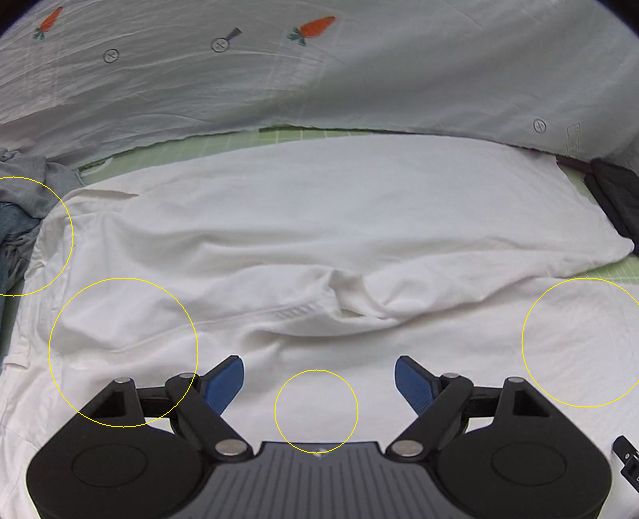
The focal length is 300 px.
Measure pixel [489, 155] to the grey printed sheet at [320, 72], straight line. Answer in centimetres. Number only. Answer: 30.9
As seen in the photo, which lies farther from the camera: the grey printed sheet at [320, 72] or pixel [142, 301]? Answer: grey printed sheet at [320, 72]
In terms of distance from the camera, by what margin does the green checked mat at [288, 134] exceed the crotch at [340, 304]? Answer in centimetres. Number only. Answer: 21.8
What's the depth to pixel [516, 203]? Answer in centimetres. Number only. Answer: 33.8
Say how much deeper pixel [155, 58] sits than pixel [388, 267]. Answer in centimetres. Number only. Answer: 7.0
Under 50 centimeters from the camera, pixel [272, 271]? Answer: Yes
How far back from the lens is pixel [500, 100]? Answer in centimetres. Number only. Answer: 37.0
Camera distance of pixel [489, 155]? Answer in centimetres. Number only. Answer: 40.7
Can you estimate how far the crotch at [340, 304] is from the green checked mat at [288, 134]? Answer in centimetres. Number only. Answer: 34.3
